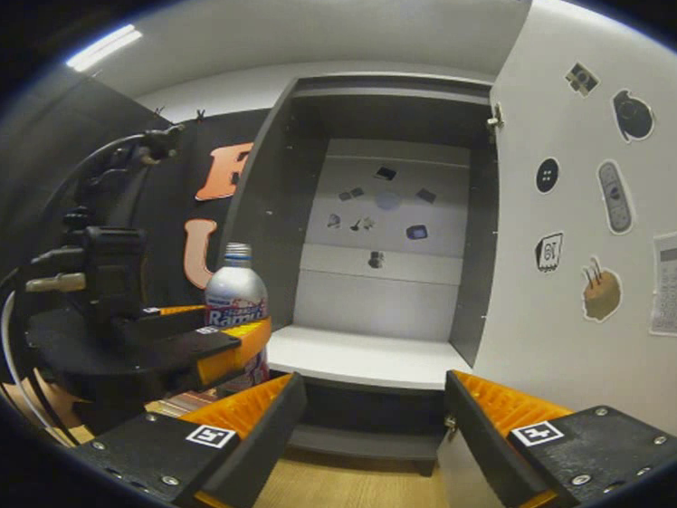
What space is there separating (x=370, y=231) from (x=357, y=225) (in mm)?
36

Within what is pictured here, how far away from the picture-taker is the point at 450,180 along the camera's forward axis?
0.615m

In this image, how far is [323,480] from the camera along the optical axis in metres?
0.328

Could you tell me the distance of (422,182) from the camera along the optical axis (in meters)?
0.631

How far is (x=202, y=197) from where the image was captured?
3.288 ft

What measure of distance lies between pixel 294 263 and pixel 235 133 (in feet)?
2.636

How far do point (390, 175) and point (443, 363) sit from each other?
19.75 inches

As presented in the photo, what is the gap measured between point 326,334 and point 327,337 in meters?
0.026

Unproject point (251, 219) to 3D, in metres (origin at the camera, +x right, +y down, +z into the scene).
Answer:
(-0.141, -0.065, 0.422)

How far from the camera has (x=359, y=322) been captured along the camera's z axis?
63.2 cm

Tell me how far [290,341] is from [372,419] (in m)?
0.257

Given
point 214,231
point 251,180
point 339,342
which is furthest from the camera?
point 214,231

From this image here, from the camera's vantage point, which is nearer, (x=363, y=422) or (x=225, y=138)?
(x=363, y=422)

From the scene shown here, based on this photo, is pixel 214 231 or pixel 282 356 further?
pixel 214 231

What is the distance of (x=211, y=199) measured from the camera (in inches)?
39.22

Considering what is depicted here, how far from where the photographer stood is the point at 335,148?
0.688m

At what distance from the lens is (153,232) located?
0.973 m

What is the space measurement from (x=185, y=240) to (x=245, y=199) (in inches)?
31.31

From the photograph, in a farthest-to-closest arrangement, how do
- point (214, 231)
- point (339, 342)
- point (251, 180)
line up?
point (214, 231) → point (339, 342) → point (251, 180)

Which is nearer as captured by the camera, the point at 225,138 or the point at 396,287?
the point at 396,287

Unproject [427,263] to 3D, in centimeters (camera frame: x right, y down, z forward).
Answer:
(20.4, 2.4, 61.0)

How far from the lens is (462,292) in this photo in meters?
0.545

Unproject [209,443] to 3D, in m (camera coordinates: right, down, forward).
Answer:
(-0.046, 0.067, 0.058)
